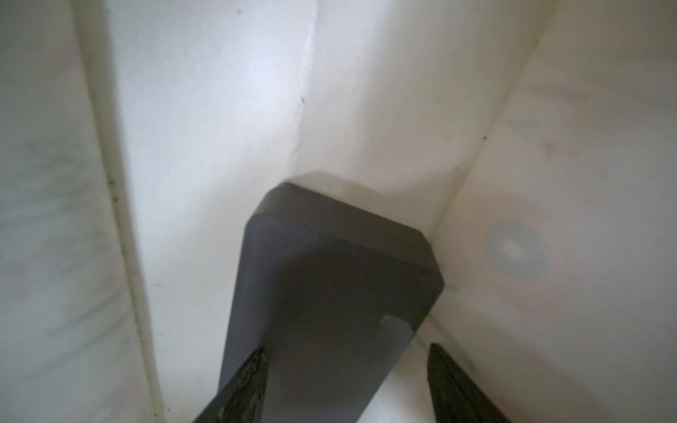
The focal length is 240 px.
Distance of the surface at [143, 31] from the lens?
0.069 m
In this picture, how far from the camera is the spot @ [329, 274]?
0.084 m
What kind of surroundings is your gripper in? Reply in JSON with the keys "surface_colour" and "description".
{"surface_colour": "white or off-white", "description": "a pale, enclosed-looking space with side walls, like the inside of a box or bin, with faint blurry markings on the right side"}
how far apart the surface at [340, 125] and the spot @ [329, 274]
0.050 m
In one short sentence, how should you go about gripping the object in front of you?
Line up the jaws with its two long sides, then close gently so it doesn't slip.
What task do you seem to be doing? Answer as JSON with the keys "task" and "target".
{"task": "apparently reaching in to grasp an object, or having just released it", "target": "dark grey or black block-shaped object with rounded corners"}
Report the depth value at the surface at [337, 54].
0.075 m
